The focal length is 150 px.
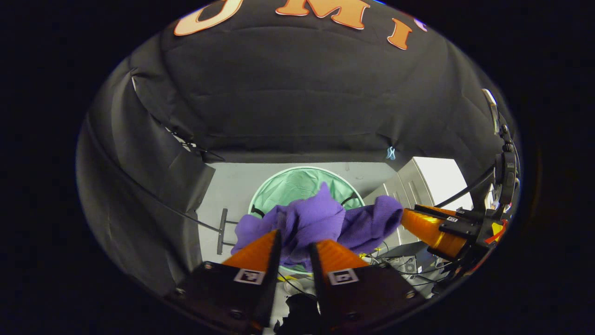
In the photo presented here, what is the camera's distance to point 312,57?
304 millimetres

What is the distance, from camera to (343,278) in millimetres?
56
